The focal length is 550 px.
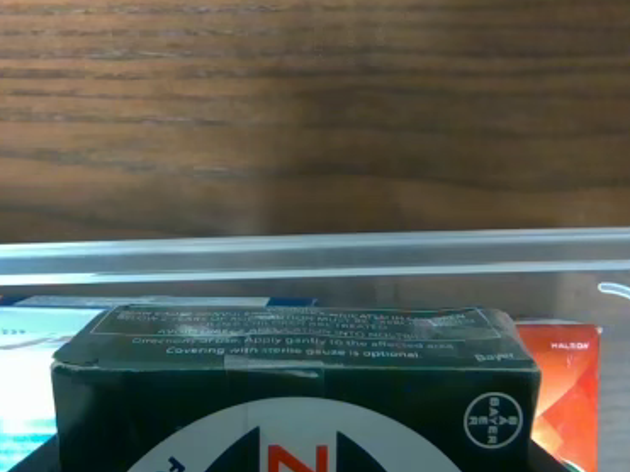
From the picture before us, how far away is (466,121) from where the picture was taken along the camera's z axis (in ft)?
0.58

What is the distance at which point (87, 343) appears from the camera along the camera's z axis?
72 millimetres

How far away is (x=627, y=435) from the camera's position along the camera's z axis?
175 mm

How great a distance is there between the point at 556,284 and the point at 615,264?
0.02 meters

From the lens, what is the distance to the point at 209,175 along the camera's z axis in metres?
0.18

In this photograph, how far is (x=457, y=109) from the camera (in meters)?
0.18

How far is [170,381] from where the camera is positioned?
0.07m

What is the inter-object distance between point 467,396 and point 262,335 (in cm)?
2.8

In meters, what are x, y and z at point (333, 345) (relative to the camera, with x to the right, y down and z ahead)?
(0.002, 0.014, 0.072)

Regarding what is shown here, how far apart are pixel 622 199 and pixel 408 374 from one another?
14.4 cm

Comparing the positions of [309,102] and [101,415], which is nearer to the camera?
[101,415]

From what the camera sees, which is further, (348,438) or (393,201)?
(393,201)

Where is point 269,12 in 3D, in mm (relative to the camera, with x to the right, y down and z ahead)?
(-15, -71, 178)

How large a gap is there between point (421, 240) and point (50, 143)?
0.407 ft

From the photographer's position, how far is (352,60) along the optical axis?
0.18 metres

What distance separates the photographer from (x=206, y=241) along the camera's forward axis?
0.18 metres

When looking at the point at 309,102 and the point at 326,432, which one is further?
the point at 309,102

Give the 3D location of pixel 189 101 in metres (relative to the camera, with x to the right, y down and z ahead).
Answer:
(-0.040, -0.043, 0.178)

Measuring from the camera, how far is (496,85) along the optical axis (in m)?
0.18

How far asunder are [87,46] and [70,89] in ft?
0.05
